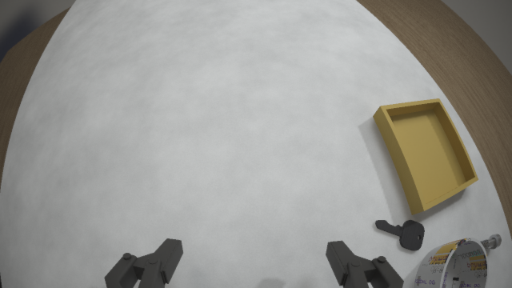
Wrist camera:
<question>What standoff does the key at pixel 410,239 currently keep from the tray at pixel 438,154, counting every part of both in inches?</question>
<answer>Approximately 0.2 in.</answer>
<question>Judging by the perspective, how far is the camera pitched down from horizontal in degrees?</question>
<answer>Approximately 63 deg.</answer>
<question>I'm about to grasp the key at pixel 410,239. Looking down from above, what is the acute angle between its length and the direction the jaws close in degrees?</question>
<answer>Approximately 25 deg.</answer>
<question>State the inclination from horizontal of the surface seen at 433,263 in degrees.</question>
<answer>Approximately 86 deg.</answer>
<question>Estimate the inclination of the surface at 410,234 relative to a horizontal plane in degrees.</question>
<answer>Approximately 0 deg.</answer>
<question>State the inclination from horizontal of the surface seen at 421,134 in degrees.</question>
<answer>Approximately 0 deg.</answer>
